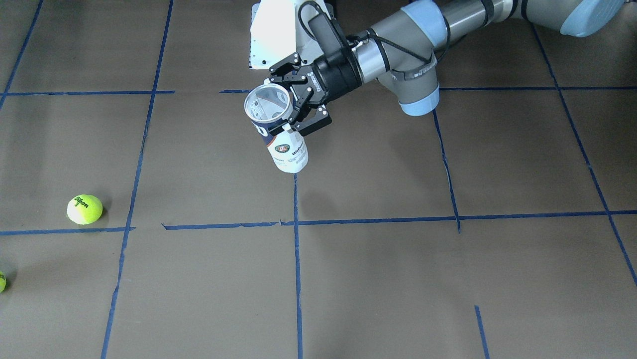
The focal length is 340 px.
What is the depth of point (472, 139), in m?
0.960
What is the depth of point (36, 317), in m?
0.726
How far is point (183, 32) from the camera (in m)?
1.069
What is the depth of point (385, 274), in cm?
79.5
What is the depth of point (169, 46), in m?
1.045
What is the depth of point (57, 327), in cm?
72.2
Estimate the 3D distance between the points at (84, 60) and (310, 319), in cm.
97.4
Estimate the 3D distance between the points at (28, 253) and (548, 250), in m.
1.223
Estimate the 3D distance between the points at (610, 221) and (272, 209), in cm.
86.1
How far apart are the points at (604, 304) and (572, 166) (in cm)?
35.3
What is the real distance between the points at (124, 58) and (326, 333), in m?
0.950
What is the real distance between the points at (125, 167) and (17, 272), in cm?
31.4
